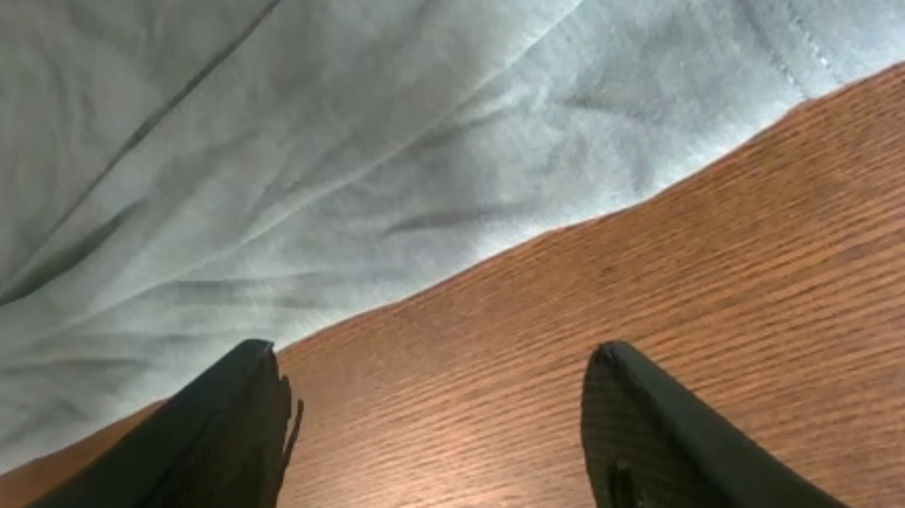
fingertip-to-t-shirt @ (294, 57) distance - 5 in
